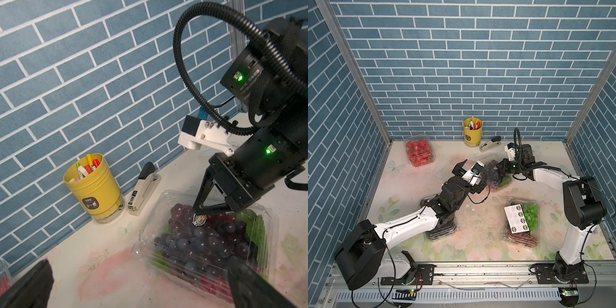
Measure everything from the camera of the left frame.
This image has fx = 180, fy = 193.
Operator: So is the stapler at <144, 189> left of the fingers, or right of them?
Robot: Right.
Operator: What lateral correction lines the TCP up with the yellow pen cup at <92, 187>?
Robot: Left: 11.3 centimeters.
